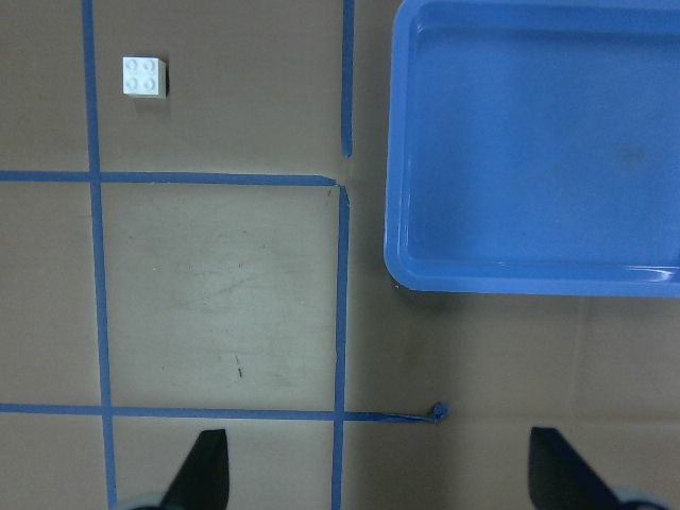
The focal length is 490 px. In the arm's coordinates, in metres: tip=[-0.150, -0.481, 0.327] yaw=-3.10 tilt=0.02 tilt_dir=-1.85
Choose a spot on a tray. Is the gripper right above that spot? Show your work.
Tray: at (534, 156)
Going straight down, the gripper lands at: (355, 283)
Error right in the picture ~ 0.172 m
Error up in the picture ~ 0.120 m
Picture right, in the arm's axes = (cos(yaw), sin(yaw)) = (cos(-3.10), sin(-3.10)) = (-0.999, -0.042)
Picture up, in the arm's axes = (-sin(yaw), cos(yaw)) = (0.042, -0.999)
Move = error right * picture right + error up * picture up = 0.172 * (-0.999, -0.042) + 0.120 * (0.042, -0.999) = (-0.167, -0.127) m
Goal = tip + move = (-0.150, -0.481) + (-0.167, -0.127) = (-0.317, -0.608) m
Distance to move = sqrt((-0.167)**2 + (-0.127)**2) = 0.210 m
Lined up (within 0.02 m)? 0.210 >= 0.02, so no
